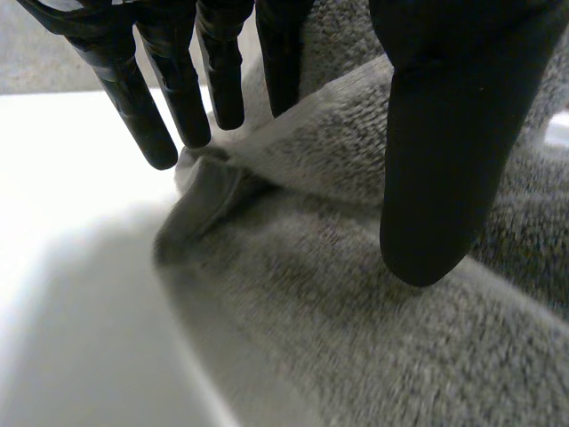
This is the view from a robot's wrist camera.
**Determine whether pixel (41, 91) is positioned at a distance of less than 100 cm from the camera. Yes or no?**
Yes

